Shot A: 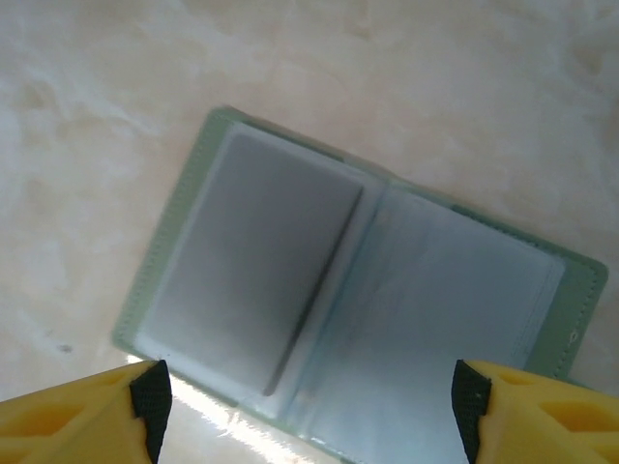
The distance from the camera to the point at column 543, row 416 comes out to 6 centimeters.
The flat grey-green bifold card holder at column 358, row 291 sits 14 centimeters from the camera.
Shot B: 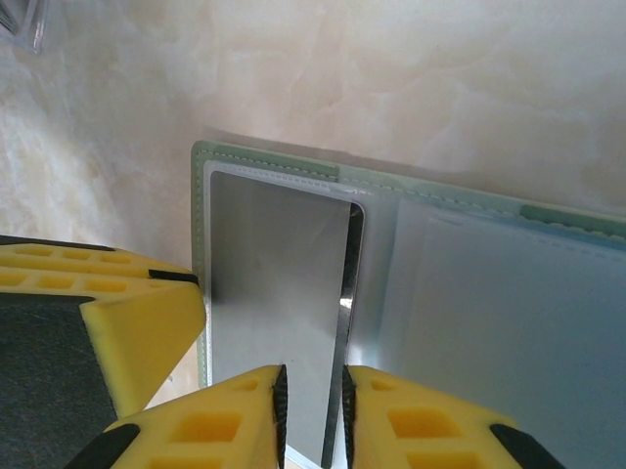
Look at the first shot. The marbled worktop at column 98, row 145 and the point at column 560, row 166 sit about 19 centimeters from each other.
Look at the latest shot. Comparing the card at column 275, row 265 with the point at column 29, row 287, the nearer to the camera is the point at column 29, row 287.
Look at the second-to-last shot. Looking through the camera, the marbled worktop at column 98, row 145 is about 16 centimeters away.
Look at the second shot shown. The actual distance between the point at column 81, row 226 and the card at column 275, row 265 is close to 15 centimeters.
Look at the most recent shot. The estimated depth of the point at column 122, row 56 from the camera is 15 centimeters.
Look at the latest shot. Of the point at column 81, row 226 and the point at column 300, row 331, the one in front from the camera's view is the point at column 300, row 331.
